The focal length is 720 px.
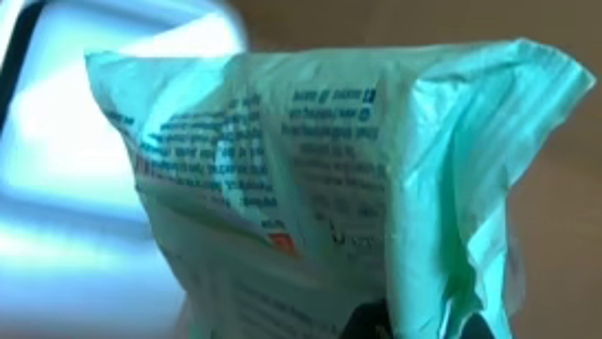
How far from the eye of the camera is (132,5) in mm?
275

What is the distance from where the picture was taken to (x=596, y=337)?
367mm

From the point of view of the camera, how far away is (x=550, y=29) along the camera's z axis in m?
0.308

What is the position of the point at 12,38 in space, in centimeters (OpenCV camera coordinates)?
(-9.9, -4.6, 26.4)

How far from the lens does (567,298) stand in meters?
0.371

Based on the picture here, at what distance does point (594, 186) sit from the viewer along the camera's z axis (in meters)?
0.397

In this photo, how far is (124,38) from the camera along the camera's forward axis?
0.901 ft

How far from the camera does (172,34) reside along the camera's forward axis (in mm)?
278

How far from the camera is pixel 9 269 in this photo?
0.868ft

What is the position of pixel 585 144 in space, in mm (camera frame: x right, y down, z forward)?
(163, -13, 390)

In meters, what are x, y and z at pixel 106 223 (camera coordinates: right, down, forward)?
(-0.067, 0.018, 0.271)

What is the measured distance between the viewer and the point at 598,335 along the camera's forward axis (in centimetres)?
36.8
